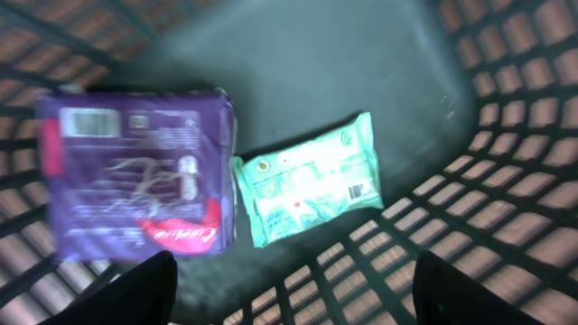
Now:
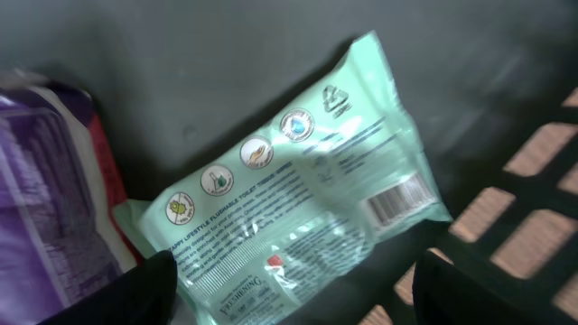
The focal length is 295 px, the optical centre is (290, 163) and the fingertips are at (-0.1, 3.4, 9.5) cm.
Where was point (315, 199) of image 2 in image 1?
[325, 180]
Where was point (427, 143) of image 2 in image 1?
[382, 170]
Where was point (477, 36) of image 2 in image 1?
[416, 126]
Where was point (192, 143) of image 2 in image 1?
[271, 138]
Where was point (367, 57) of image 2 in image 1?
[364, 123]
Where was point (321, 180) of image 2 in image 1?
[330, 172]
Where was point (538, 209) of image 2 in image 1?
[418, 207]
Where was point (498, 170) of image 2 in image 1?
[410, 191]
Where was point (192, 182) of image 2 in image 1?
[271, 156]
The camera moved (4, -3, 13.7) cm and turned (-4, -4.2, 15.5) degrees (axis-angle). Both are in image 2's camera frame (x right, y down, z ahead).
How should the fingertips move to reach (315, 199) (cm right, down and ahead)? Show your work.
Match in image 1: (325, 180)
Lens distortion: small
With the camera's turn undone = (325, 180) rotated by (4, 4.2, -15.5) degrees = (347, 147)
Parallax in y = 147 − 199 = -52 px
Pixels from centre = 147 − 163 = -16 px
Depth = (focal length × move down − pixels from centre × move ahead) ÷ parallax = (295 × (-3) − (-16) × 13.7) ÷ (-52) = (-885 − (-219.2)) ÷ (-52) = -665.8 ÷ (-52) = 12.8 cm
Right of the camera = (x − centre x) × depth ÷ focal length = (315 − 290) × 12.8 ÷ 295 = 1.1 cm
Down from the camera = (y − centre y) × depth ÷ focal length = (199 − 163) × 12.8 ÷ 295 = 1.6 cm
Offset = (right, down, depth) − fingertips = (1.1, 1.6, 12.8) − (-0.1, 3.4, 9.5) = (1.2, -1.8, 3.3) cm
Between the fingers? no
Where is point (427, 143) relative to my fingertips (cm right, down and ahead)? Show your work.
Match in image 1: (382, 170)
Lens distortion: small
With the camera's turn undone = (382, 170) rotated by (4, 4.2, -15.5) degrees = (402, 121)
Parallax in x = 402 − 427 = -25 px
Pixels from centre = 402 − 290 = 112 px
Depth = (focal length × move right − pixels from centre × move ahead) ÷ parallax = (295 × 4 − 112 × 13.7) ÷ (-25) = (1180 − 1534.4) ÷ (-25) = -354.4 ÷ (-25) = 14.2 cm
Right of the camera = (x − centre x) × depth ÷ focal length = (427 − 290) × 14.2 ÷ 295 = 6.6 cm
Down from the camera = (y − centre y) × depth ÷ focal length = (143 − 163) × 14.2 ÷ 295 = -1.0 cm
Offset = (right, down, depth) − fingertips = (6.6, -1.0, 14.2) − (-0.1, 3.4, 9.5) = (6.7, -4.4, 4.7) cm
Between the fingers? no
